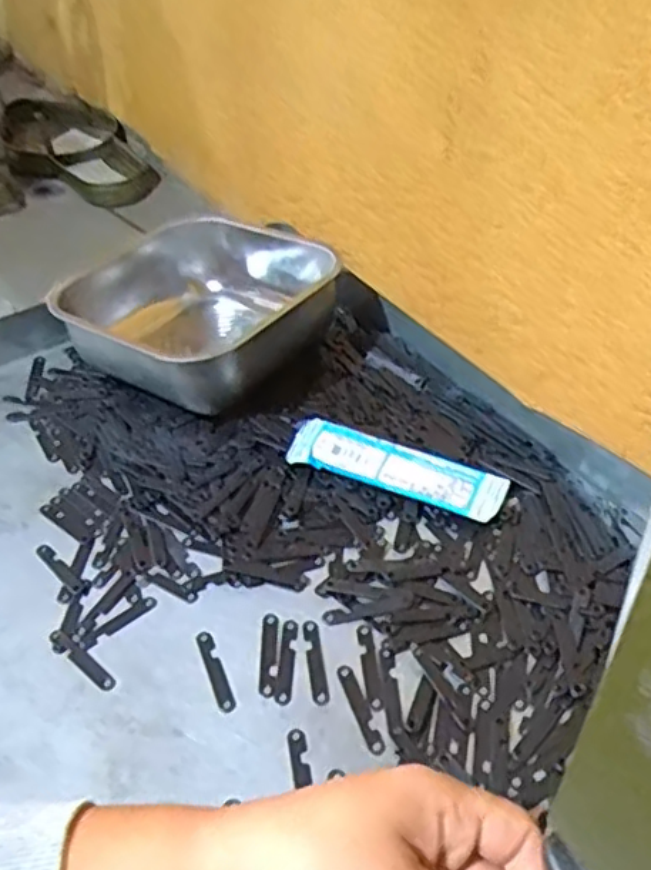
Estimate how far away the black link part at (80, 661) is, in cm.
44.5
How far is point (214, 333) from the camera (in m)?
0.59
